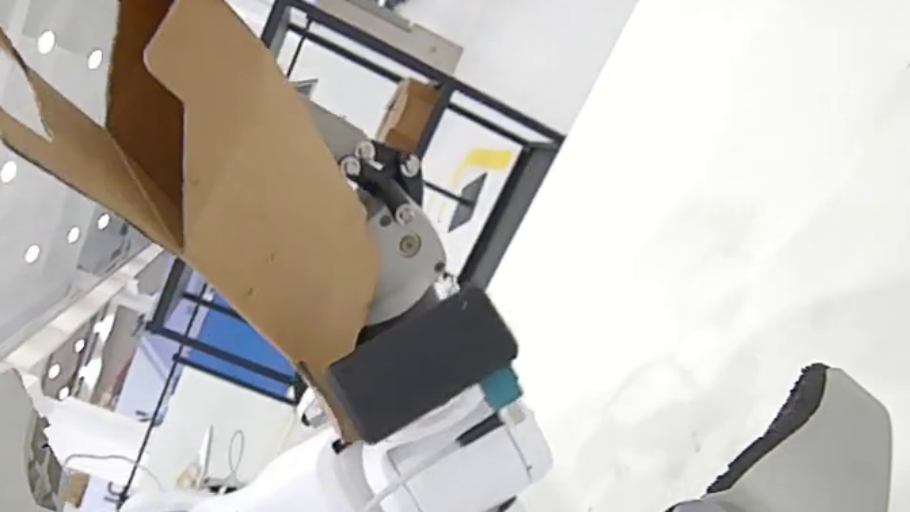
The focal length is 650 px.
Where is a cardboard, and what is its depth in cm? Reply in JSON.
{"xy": [209, 156], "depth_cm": 23.5}
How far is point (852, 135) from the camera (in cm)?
33.2
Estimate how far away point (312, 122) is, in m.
0.256
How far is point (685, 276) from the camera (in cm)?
43.0
